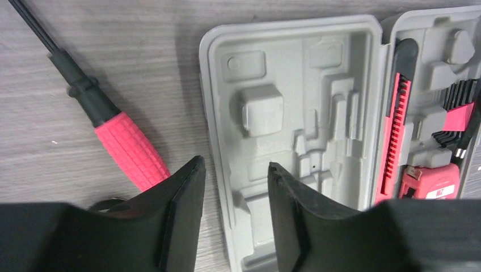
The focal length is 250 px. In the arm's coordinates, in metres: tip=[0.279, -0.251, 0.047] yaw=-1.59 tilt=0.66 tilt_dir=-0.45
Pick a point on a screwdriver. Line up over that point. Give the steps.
Screwdriver: at (130, 149)
Where the gripper would land: (229, 159)
Error right in the image: about -0.058 m
Error up in the image: about 0.014 m
Image right, in the arm's axes = (cos(yaw), sin(yaw)) = (cos(-1.59), sin(-1.59)) = (-0.019, -1.000)
Image up, in the arm's axes = (-sin(yaw), cos(yaw)) = (1.000, -0.019)
Move = error right * image right + error up * image up = -0.058 * (-0.019, -1.000) + 0.014 * (1.000, -0.019) = (0.015, 0.058) m
New position = tip + move = (0.279, -0.251) + (0.015, 0.058) = (0.294, -0.193) m
Distance to move = sqrt(0.015^2 + 0.058^2) = 0.060 m
Lined up already (within 0.02 m)? 0.060 >= 0.02, so no
